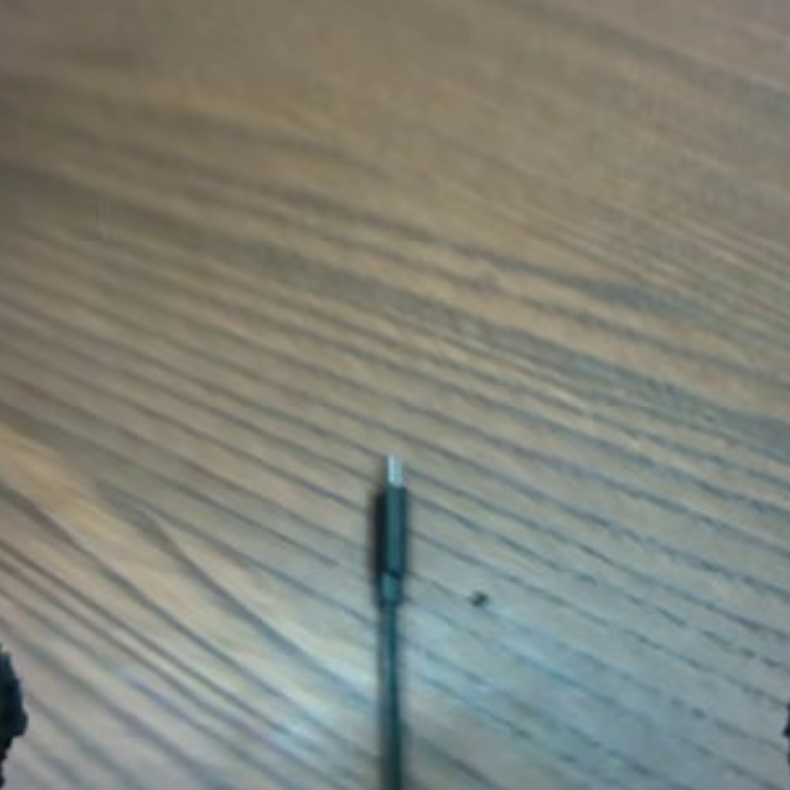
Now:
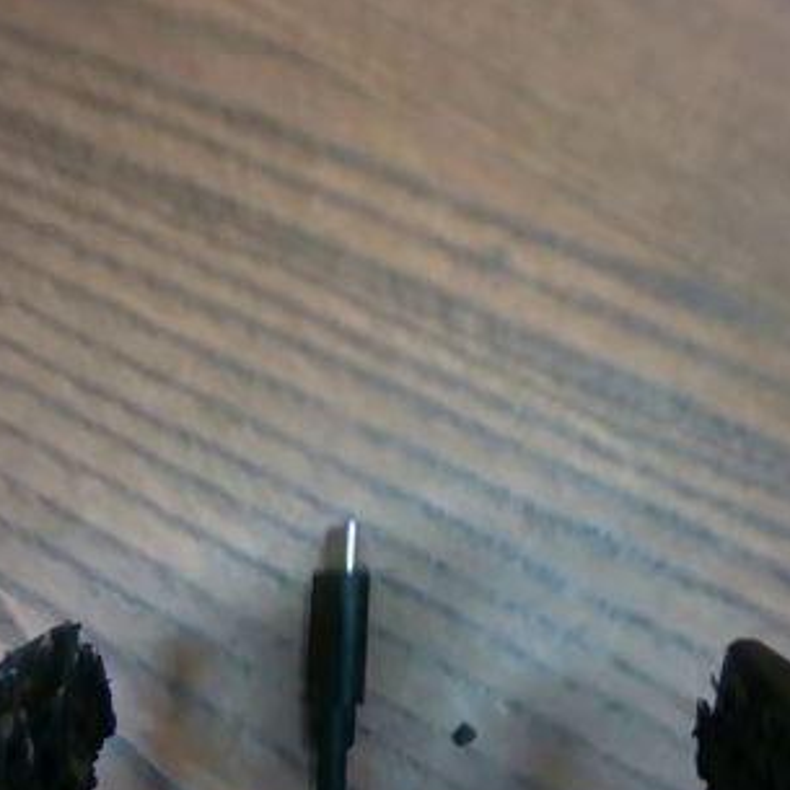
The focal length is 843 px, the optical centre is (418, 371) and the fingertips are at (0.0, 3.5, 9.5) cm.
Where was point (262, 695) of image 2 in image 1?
[339, 579]
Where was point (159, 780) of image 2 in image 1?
[271, 634]
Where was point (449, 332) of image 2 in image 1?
[456, 335]
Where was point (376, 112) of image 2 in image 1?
[396, 187]
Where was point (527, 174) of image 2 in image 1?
[506, 222]
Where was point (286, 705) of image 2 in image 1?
[356, 585]
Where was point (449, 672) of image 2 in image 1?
[466, 559]
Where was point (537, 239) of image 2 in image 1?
[516, 267]
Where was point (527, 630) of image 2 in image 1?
[520, 530]
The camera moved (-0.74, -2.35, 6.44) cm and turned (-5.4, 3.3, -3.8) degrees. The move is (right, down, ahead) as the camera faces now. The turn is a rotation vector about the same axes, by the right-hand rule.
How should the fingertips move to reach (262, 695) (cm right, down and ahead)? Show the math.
Same point in image 1: (339, 579)
Lens distortion: small
With the camera's turn undone = (339, 579) rotated by (5.4, -3.3, 3.8) degrees = (281, 490)
Parallax in y = 490 - 695 = -205 px
Pixels from centre = 490 - 371 = 119 px
Depth = (focal length × move down - pixels from centre × move ahead) / parallax = (843 × (-2.35) - 119 × 6.44) / (-205) = (-1981.05 - 766.36) / (-205) = -2747.41 / (-205) = 13.4 cm
Right of the camera = (x - centre x) × depth / focal length = (262 - 418) × 13.4 / 843 = -2.5 cm
Down from the camera = (y - centre y) × depth / focal length = (695 - 371) × 13.4 / 843 = 5.2 cm
From the fingertips = (right, down, depth) - fingertips = (-2.5, 5.2, 13.4) - (0.0, 3.5, 9.5) = (-2.5, 1.7, 3.9) cm
Would the fingertips close on that exact spot? no
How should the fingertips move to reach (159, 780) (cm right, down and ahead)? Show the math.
Same point in image 1: (271, 634)
Lens distortion: small
With the camera's turn undone = (271, 634) rotated by (5.4, -3.3, 3.8) degrees = (210, 540)
Parallax in y = 540 - 780 = -240 px
Pixels from centre = 540 - 371 = 169 px
Depth = (focal length × move down - pixels from centre × move ahead) / parallax = (843 × (-2.35) - 169 × 6.44) / (-240) = (-1981.05 - 1088.36) / (-240) = -3069.41 / (-240) = 12.8 cm
Right of the camera = (x - centre x) × depth / focal length = (159 - 418) × 12.8 / 843 = -3.9 cm
Down from the camera = (y - centre y) × depth / focal length = (780 - 371) × 12.8 / 843 = 6.2 cm
From the fingertips = (right, down, depth) - fingertips = (-3.9, 6.2, 12.8) - (0.0, 3.5, 9.5) = (-3.9, 2.7, 3.3) cm
Would the fingertips close on that exact spot? no
